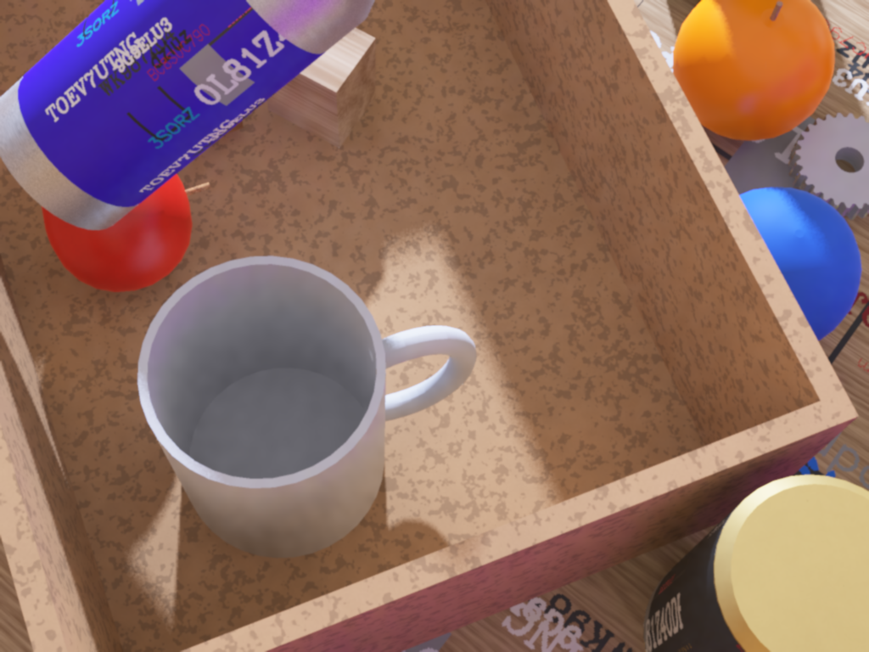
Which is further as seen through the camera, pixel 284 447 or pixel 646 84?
pixel 284 447

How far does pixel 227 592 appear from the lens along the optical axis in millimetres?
499

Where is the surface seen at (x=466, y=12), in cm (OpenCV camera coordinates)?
(1.5, -14.6, 60.3)

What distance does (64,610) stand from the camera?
15.51 inches

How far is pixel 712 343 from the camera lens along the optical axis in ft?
1.59

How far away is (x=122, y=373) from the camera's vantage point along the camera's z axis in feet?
1.74

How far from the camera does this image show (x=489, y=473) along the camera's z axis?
521 mm

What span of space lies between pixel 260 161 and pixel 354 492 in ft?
0.58

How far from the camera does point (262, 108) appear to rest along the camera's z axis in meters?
0.58

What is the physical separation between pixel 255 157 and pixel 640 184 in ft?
0.57

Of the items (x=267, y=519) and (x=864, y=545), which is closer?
(x=864, y=545)

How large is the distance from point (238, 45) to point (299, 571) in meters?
0.21

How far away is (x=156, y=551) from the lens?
0.50 metres

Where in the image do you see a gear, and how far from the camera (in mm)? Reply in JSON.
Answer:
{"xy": [823, 166], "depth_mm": 570}

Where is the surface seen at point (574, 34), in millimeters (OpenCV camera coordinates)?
(55, -114, 510)

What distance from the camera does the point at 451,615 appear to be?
1.506 feet

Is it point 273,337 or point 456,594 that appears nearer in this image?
point 456,594

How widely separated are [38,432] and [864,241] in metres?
0.35
